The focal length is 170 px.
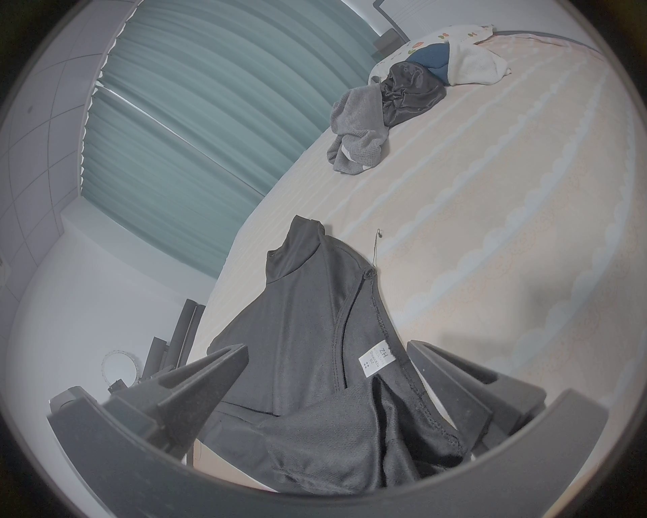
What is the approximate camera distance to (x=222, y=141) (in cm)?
120.1

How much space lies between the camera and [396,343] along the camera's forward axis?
5.28 inches

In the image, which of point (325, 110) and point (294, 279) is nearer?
point (294, 279)

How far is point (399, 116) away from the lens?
30.0cm

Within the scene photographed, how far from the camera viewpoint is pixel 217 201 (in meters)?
1.605

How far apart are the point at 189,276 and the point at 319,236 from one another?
8.799ft

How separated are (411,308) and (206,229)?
7.469 feet

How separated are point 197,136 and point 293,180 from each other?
3.988 feet

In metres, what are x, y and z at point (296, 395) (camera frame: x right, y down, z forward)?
(-0.030, 0.158, 0.169)

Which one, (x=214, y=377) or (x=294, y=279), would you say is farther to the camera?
(x=294, y=279)

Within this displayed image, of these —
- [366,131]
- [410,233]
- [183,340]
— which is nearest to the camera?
[410,233]

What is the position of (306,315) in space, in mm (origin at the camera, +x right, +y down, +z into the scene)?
(-22, 77, 232)

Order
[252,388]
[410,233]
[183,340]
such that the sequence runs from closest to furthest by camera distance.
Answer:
1. [410,233]
2. [252,388]
3. [183,340]

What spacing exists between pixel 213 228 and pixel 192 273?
913mm

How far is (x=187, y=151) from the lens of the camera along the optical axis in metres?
1.191

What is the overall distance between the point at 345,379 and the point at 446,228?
0.175 m

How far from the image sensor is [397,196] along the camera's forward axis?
0.217 m

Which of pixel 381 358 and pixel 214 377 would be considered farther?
pixel 381 358

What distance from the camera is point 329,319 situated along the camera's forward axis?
7.85 inches

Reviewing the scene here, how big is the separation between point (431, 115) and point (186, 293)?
2.819 m

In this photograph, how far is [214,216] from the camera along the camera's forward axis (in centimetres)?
172.4

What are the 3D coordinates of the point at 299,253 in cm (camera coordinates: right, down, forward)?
(-4.3, -1.1, 31.3)

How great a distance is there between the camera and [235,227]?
184.5cm
